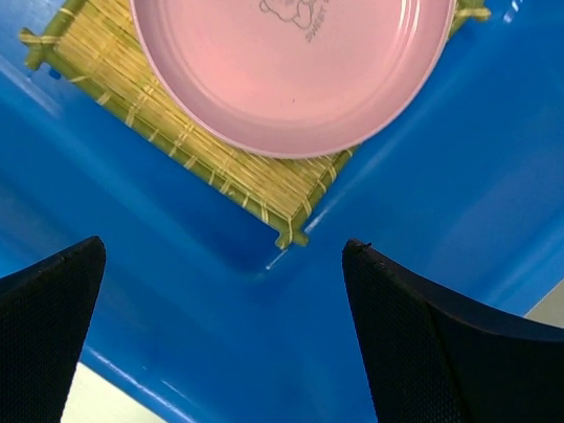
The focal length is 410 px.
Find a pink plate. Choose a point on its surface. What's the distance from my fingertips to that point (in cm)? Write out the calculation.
Where the fingertips would meet: at (222, 246), depth ≈ 14.9 cm
Pink plate: at (293, 49), depth ≈ 26.4 cm
Forward = object depth − fingertip depth = 26.4 − 14.9 = 11.5 cm
Right of the fingertips ≈ 4.1 cm
Down from the fingertips ≈ -11.2 cm
Total distance = √(forward² + right² + down²) = √(11.5² + 4.1² + (-11.2)²) = 16.6 cm
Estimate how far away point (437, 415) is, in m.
0.078
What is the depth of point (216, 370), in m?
0.205
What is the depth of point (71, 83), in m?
0.266
